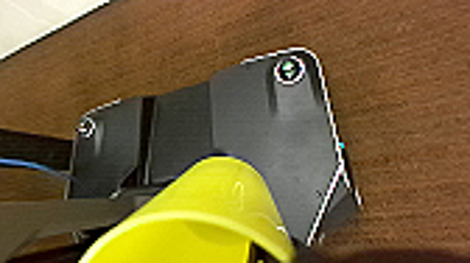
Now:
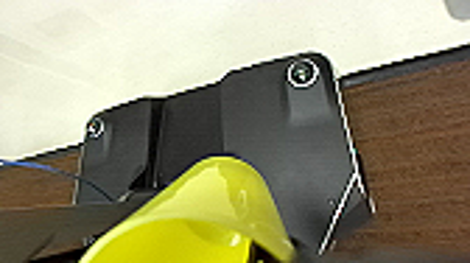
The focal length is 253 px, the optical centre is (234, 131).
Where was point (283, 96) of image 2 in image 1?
[272, 93]
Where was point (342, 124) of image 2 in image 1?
[328, 120]
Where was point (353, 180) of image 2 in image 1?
[339, 173]
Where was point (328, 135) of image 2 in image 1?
[314, 131]
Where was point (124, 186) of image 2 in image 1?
[116, 183]
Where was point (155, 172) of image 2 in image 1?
[146, 169]
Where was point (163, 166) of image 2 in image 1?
[155, 164]
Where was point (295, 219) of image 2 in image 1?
[282, 213]
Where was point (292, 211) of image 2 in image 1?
[280, 205]
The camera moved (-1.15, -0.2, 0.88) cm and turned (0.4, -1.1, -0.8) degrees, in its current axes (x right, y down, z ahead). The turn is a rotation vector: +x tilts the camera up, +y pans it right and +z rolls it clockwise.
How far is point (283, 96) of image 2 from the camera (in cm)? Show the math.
Match in image 1: (272, 93)
Lens distortion: small
Corrected for the turn = (272, 93) rotated by (-0.4, 1.1, 0.8) degrees = (277, 95)
Shift in x = 277 − 283 = -6 px, too small to triangulate
Estimated depth ≈ 48.6 cm
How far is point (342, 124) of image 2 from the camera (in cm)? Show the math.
Match in image 1: (328, 120)
Lens distortion: small
Corrected for the turn = (328, 120) rotated by (-0.4, 1.1, 0.8) degrees = (334, 123)
Shift in x = 334 − 342 = -8 px, too small to triangulate
Estimated depth ≈ 43.1 cm
